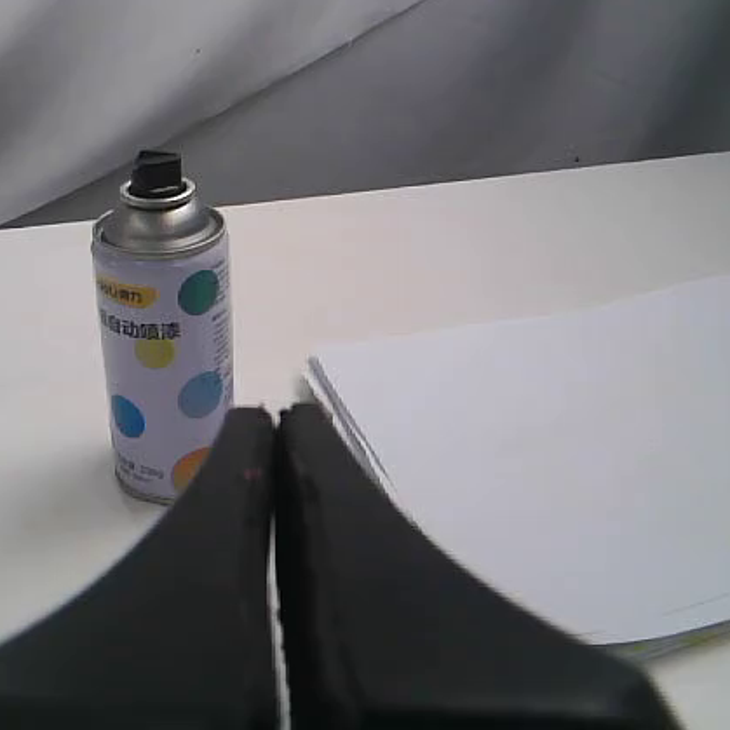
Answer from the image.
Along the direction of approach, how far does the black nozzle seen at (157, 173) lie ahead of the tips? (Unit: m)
0.243m.
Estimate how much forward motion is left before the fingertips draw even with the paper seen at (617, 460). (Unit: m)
Close to 0.260m.
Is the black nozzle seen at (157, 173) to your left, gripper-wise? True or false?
True.
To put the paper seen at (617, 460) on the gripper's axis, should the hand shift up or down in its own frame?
It's down in the gripper's frame.
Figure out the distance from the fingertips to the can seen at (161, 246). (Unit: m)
Close to 0.235m.
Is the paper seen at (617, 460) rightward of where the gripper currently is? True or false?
True.
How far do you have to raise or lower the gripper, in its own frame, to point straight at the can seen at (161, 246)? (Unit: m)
You'd move 0.040m down.
